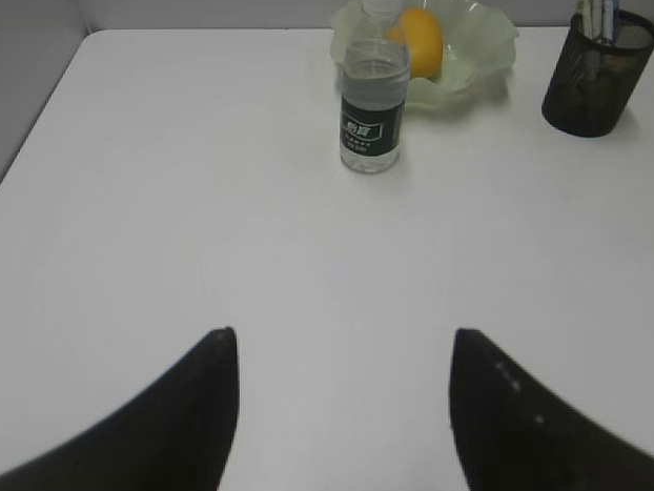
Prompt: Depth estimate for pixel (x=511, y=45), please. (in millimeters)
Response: Maybe 575 millimeters.

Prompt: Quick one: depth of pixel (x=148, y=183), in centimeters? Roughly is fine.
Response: It's roughly 49 centimeters from the lens.

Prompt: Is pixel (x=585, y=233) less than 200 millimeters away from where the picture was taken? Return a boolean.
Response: False

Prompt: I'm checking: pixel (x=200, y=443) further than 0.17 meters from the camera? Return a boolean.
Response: False

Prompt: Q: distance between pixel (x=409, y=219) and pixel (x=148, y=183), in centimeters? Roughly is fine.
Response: Roughly 25 centimeters.

